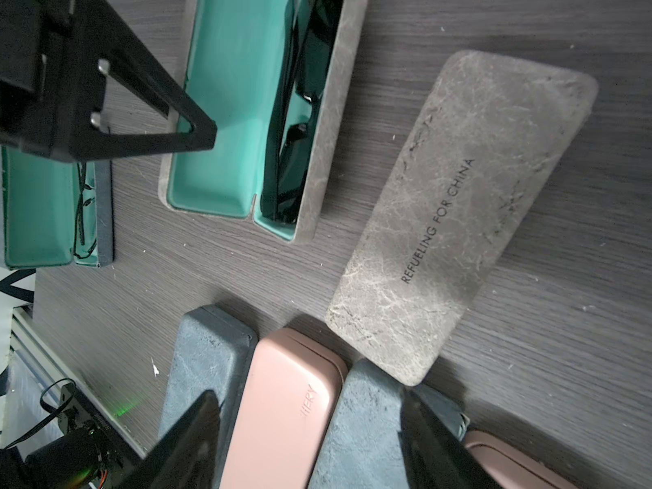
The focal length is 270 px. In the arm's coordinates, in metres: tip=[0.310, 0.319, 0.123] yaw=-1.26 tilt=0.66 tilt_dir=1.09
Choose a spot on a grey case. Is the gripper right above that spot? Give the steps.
Grey case: pixel (506, 109)
Where the gripper would land: (379, 338)
Gap right in the image ≈ 0.060 m
Gap up in the image ≈ 0.110 m
Image right, in the arm's axes = (cos(yaw), sin(yaw)) = (cos(-1.26), sin(-1.26)) = (0.306, -0.952)
Image up, in the arm's axes = (-sin(yaw), cos(yaw)) = (0.952, 0.306)
Move = gap right × image right + gap up × image up = 0.060 × (0.306, -0.952) + 0.110 × (0.952, 0.306) = (0.123, -0.023) m
New position = tip + move = (0.310, 0.319) + (0.123, -0.023) = (0.433, 0.296) m
Distance to move = √(0.123² + (-0.023)²) = 0.125 m
Lined up (within 0.02 m)? 0.125 ≥ 0.02, so no
